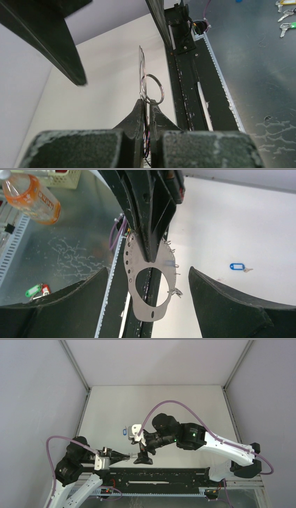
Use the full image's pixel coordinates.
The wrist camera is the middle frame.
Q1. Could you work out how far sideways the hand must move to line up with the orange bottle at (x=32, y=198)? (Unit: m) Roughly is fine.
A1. 0.32 meters to the left.

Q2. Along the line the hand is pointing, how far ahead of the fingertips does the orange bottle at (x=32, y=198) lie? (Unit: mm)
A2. 298 millimeters.

